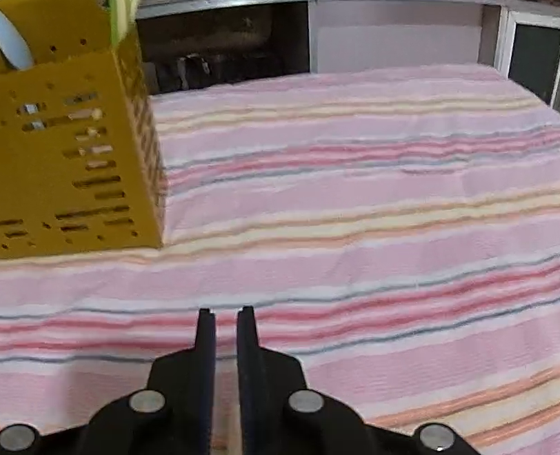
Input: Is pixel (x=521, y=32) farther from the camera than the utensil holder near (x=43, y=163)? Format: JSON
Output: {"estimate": true}
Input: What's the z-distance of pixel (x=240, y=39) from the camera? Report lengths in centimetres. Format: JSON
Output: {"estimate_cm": 100}
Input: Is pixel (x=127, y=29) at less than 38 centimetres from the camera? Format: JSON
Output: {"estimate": true}
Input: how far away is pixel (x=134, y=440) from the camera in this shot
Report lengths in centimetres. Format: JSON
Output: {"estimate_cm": 7}
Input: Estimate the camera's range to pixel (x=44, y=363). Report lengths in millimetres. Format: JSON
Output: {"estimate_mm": 188}
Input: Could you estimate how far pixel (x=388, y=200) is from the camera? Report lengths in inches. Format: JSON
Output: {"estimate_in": 11}
